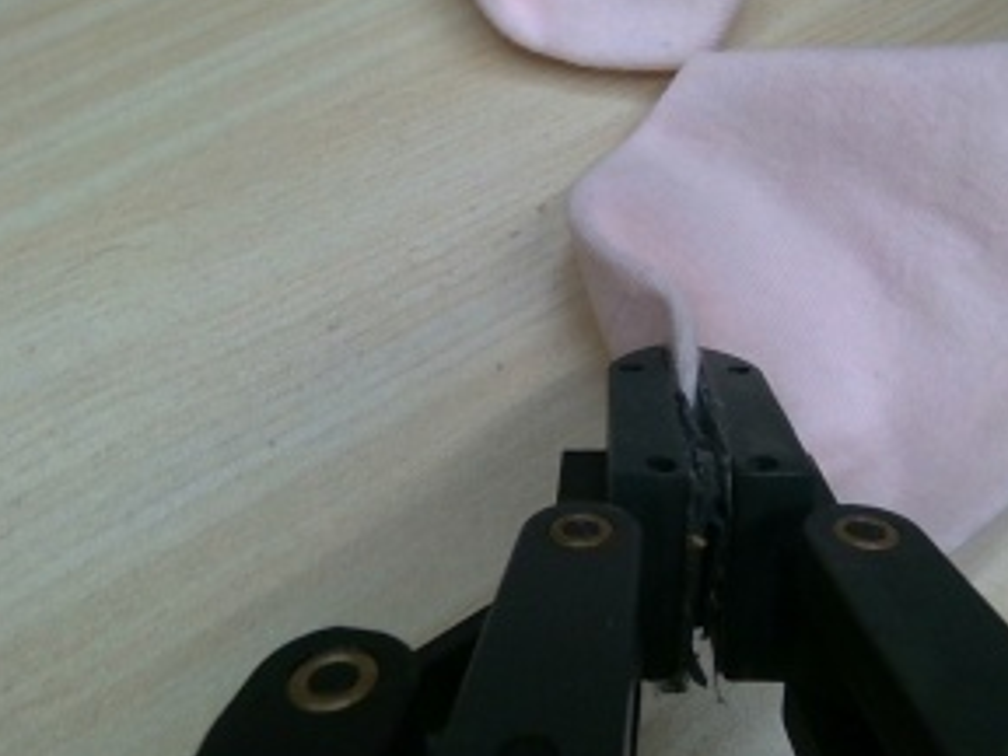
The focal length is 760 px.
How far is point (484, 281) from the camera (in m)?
0.12
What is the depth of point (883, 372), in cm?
10.2
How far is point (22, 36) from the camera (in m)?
0.12
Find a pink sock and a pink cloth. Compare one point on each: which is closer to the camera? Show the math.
Pink sock: pixel (603, 12), depth ≈ 13.3 cm
Pink cloth: pixel (918, 225), depth ≈ 10.2 cm
Depths: 10.2 < 13.3
Answer: pink cloth
